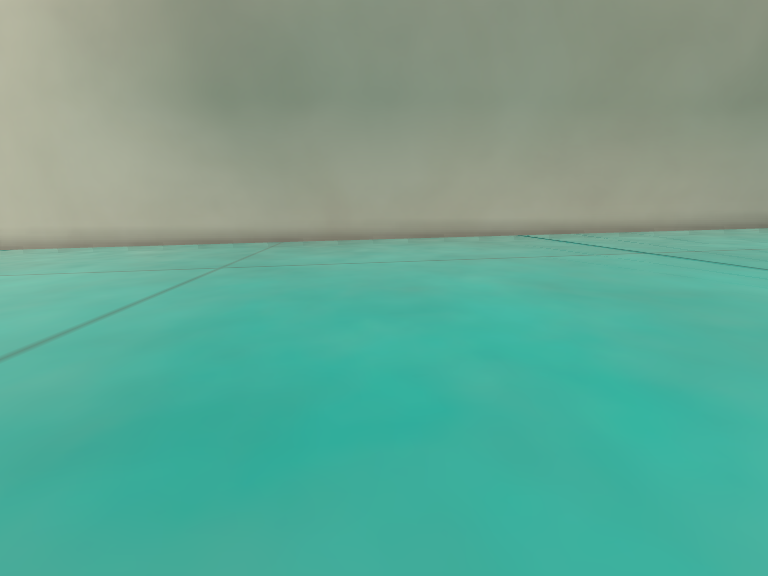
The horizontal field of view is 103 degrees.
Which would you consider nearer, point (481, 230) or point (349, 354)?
point (349, 354)

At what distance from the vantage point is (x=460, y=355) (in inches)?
4.76

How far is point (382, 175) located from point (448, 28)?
0.922 ft

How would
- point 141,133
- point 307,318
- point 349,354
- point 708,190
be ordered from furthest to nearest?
point 708,190, point 141,133, point 307,318, point 349,354

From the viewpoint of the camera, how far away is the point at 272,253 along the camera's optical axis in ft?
1.46

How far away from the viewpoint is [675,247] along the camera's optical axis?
0.42 m

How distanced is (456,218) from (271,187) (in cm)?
37.6

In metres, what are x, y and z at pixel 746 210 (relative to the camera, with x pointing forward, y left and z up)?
(0.700, -0.824, 0.176)

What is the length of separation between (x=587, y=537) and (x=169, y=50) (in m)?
0.77

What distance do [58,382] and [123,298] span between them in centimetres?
13.2

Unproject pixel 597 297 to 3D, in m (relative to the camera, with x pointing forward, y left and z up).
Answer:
(0.195, -0.135, -0.006)

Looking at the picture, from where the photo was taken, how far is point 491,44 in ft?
1.88

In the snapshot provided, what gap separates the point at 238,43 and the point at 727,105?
973mm

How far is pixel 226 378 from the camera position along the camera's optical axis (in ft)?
0.35

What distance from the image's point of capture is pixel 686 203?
0.68 m

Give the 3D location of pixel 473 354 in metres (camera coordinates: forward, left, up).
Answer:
(0.122, -0.035, -0.026)

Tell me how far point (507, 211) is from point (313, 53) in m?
0.47

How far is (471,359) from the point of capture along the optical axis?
0.386 feet

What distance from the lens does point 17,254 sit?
0.50 metres

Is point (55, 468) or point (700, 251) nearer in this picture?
point (55, 468)

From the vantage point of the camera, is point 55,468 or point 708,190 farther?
point 708,190

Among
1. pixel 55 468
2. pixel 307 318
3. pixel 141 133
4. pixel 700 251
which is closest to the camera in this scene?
pixel 55 468

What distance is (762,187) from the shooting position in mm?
690
